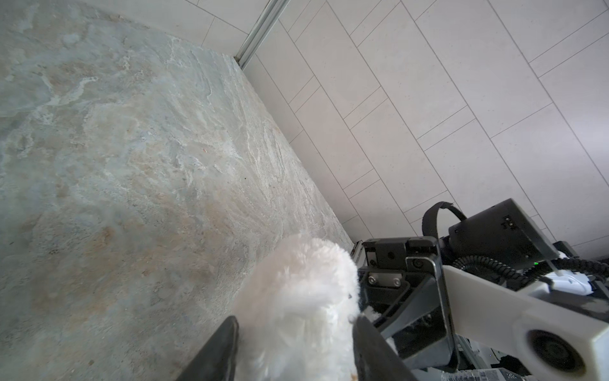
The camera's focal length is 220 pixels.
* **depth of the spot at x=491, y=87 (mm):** 554
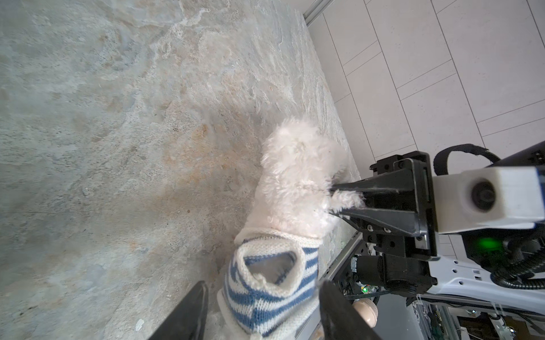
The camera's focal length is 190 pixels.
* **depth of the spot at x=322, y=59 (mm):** 733
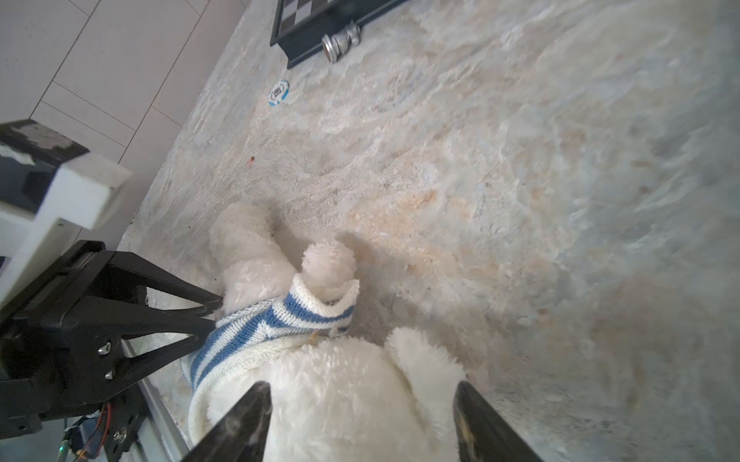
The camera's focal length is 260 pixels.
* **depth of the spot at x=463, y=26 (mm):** 268
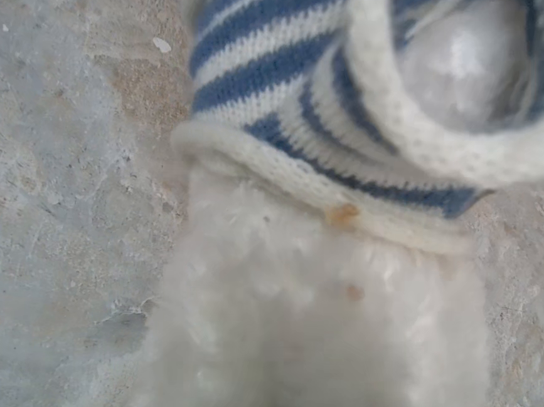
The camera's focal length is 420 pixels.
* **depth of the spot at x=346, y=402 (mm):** 88
